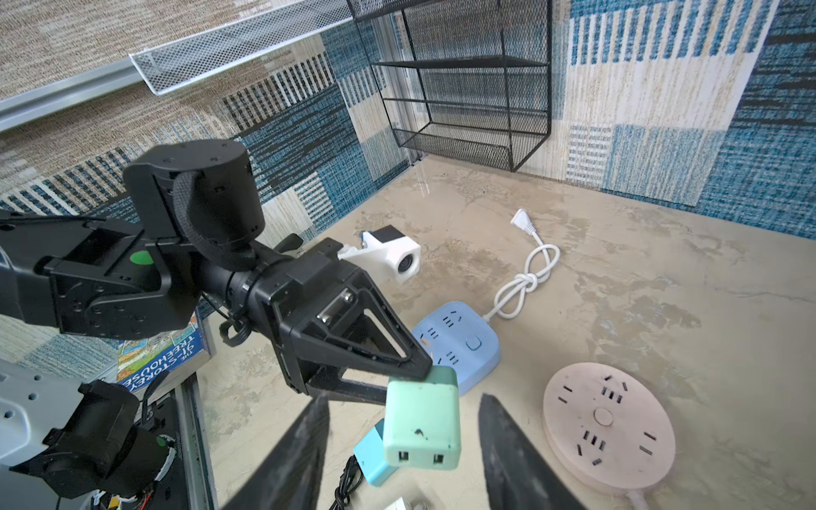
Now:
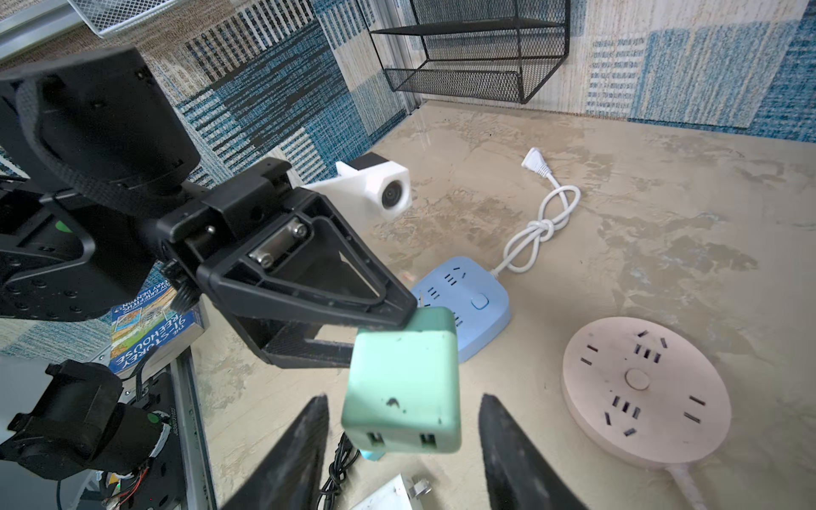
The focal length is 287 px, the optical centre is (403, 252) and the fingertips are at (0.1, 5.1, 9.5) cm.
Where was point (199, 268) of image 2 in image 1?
[280, 323]
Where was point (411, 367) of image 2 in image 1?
[429, 408]
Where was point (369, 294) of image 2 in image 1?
[398, 352]
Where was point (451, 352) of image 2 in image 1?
[456, 398]
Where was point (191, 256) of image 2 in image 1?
[273, 313]
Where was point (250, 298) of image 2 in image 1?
[318, 349]
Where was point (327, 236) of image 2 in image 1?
[366, 302]
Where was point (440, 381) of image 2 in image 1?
[449, 419]
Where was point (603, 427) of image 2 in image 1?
[575, 457]
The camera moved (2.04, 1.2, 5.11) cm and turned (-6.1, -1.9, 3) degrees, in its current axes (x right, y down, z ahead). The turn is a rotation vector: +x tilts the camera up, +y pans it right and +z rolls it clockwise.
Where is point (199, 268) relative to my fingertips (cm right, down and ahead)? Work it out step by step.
Same point in image 1: (280, 323)
Lens distortion: small
Corrected for the turn = (280, 323) rotated by (6.1, 1.9, -3) degrees = (297, 296)
Shift in x = 297 - 199 = 98 px
Pixels from centre = 297 - 403 = -106 px
Depth = (focal length * move right - pixels from centre * move ahead) / shift = (287 * 2.04 - (-106) * 5.11) / 98 = (585.48 - (-541.66)) / 98 = 1127.14 / 98 = 11.5 cm
Right of the camera = (x - centre x) * depth / focal length = (199 - 403) * 11.5 / 287 = -8.2 cm
Down from the camera = (y - centre y) * depth / focal length = (268 - 252) * 11.5 / 287 = 0.6 cm
From the fingertips = (right, down, depth) - fingertips = (-8.2, 0.6, 11.5) - (0.1, 5.1, 9.5) = (-8.3, -4.5, 2.0) cm
Would the fingertips close on that exact spot? no
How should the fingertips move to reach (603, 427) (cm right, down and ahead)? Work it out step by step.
Same point in image 1: (575, 457)
Lens distortion: small, but non-square pixels can throw off triangulation
Depth by eye: about 20.9 cm
Right of the camera: about 14.6 cm
Down from the camera: about 11.9 cm
From the fingertips = (right, down, depth) - fingertips = (14.6, 11.9, 20.9) - (0.1, 5.1, 9.5) = (14.5, 6.8, 11.4) cm
Would the fingertips close on that exact spot? no
